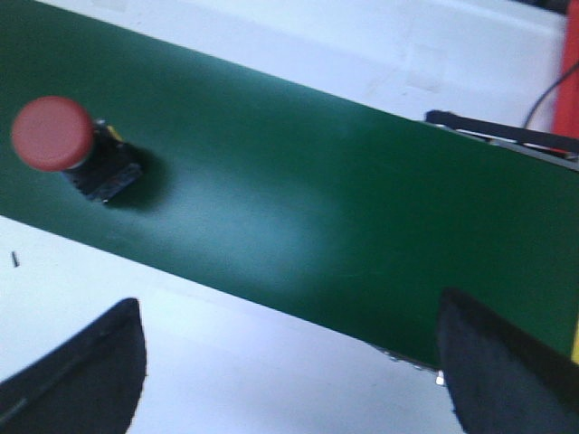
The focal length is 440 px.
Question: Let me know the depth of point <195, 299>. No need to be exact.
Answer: ~34 cm

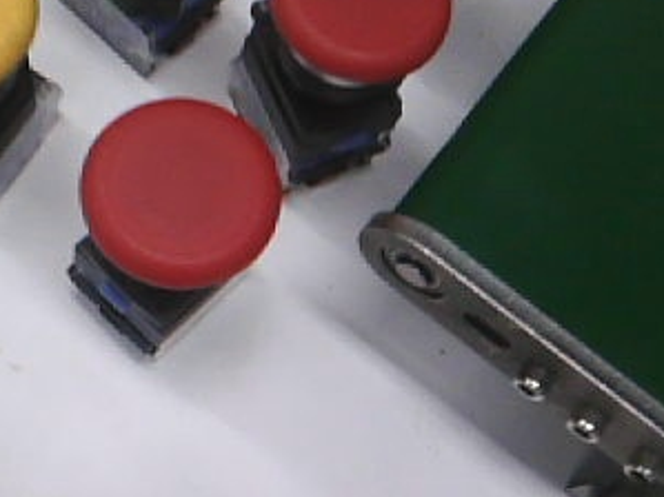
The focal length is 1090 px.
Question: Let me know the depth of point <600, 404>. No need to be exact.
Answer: ~22 cm

